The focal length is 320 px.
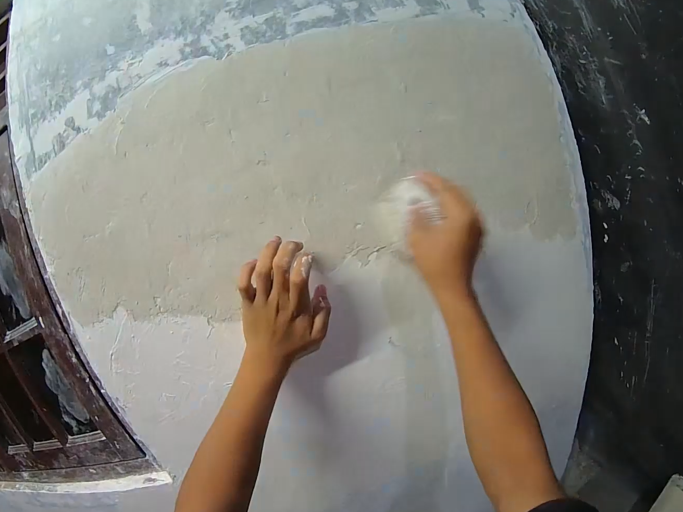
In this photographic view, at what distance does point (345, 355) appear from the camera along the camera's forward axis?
417mm

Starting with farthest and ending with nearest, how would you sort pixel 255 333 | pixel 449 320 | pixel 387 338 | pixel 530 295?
pixel 530 295, pixel 387 338, pixel 255 333, pixel 449 320

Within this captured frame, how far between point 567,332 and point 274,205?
0.61 meters

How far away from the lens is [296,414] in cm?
42.0

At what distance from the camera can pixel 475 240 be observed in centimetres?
31.5

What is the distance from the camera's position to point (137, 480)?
0.38 m

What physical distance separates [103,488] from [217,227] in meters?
0.56

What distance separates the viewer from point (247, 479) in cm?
24.8

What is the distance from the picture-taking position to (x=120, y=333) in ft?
1.09

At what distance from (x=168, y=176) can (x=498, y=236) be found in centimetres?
45.8

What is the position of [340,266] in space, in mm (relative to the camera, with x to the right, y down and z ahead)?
(-2, 13, 392)

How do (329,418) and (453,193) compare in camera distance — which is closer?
(453,193)

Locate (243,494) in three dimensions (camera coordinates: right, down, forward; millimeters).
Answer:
(-91, 231, 235)

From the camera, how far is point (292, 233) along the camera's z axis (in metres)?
0.37

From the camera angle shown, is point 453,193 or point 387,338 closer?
point 453,193

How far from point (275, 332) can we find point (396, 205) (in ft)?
0.70

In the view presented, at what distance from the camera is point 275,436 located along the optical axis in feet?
1.38

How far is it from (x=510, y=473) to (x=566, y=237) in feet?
1.41

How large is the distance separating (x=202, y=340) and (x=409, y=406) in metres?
0.32

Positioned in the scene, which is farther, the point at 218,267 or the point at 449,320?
the point at 218,267

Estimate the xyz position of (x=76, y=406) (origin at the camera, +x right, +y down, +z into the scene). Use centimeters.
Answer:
(-44.9, 25.7, 36.0)

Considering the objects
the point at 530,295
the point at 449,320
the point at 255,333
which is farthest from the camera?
the point at 530,295

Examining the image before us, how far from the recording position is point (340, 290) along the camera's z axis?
398 mm
